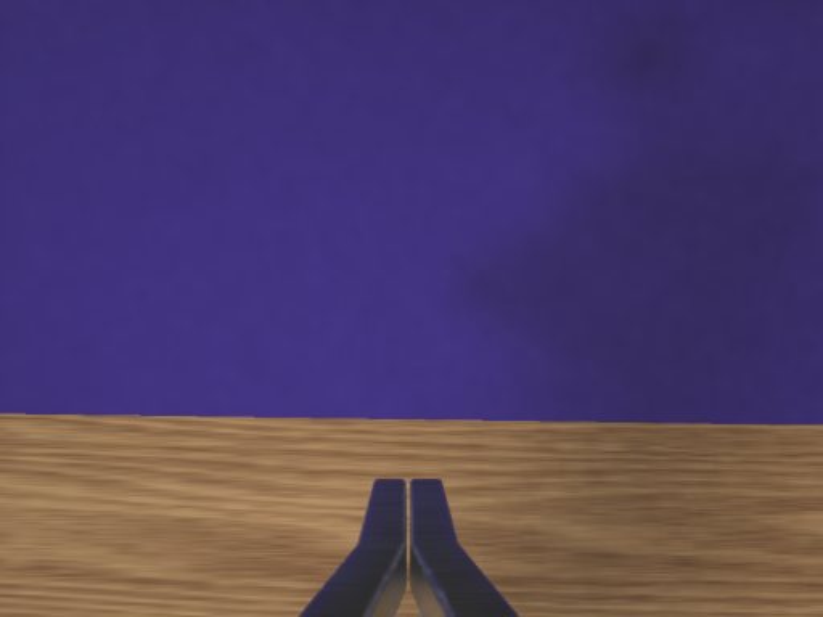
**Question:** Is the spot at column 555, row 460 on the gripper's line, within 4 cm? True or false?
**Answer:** false

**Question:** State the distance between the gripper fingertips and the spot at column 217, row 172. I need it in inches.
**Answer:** I'd put it at 8.7 in.

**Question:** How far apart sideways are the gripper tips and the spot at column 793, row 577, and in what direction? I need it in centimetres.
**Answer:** It comes to 13.2 cm right.

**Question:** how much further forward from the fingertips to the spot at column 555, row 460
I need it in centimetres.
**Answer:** I'd say 7.8 cm.

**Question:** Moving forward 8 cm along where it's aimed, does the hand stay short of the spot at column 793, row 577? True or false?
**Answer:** false

